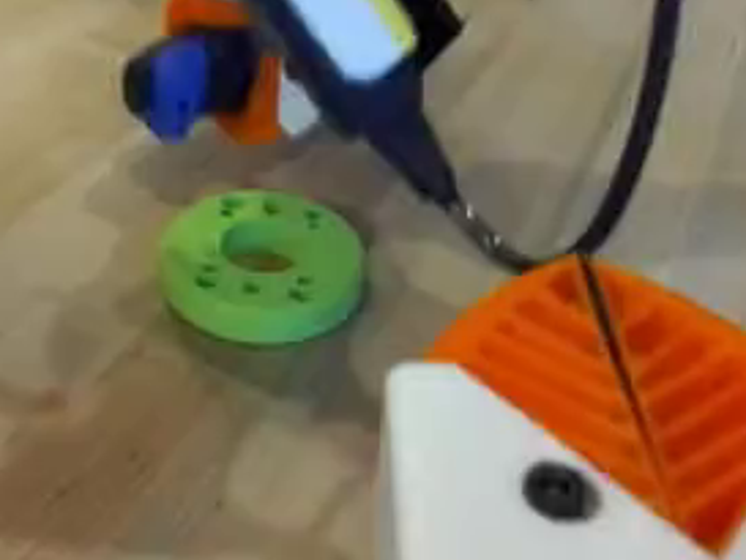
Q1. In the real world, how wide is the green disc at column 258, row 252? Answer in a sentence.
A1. The true width of the green disc at column 258, row 252 is 8.6 cm.

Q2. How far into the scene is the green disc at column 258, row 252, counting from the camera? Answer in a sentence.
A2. In this image, the depth of the green disc at column 258, row 252 is roughly 45.6 cm.

